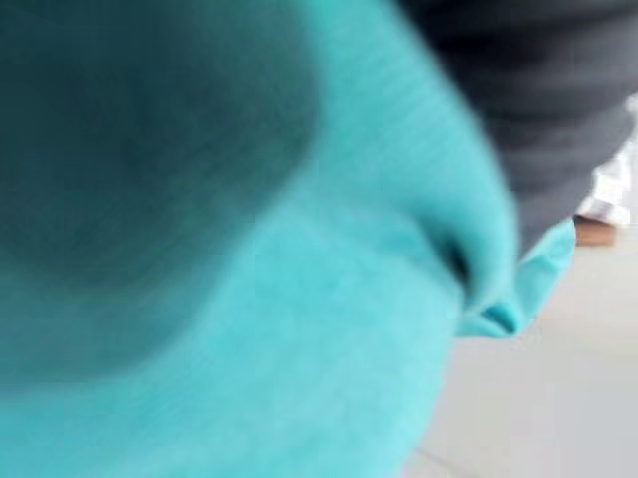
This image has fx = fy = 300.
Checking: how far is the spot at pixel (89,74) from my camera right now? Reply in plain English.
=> In this image, the depth of the spot at pixel (89,74) is roughly 44 mm.
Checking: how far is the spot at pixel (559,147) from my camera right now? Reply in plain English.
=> In this image, the depth of the spot at pixel (559,147) is roughly 61 mm.
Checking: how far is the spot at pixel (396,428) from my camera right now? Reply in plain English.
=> In this image, the depth of the spot at pixel (396,428) is roughly 69 mm.
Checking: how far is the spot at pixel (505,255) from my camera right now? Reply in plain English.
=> In this image, the depth of the spot at pixel (505,255) is roughly 70 mm.
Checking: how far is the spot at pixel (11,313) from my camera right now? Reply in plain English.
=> In this image, the depth of the spot at pixel (11,313) is roughly 43 mm.
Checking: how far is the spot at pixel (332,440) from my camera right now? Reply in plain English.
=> In this image, the depth of the spot at pixel (332,440) is roughly 63 mm.
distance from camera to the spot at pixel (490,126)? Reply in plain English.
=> From the lens, the spot at pixel (490,126) is about 57 mm away.
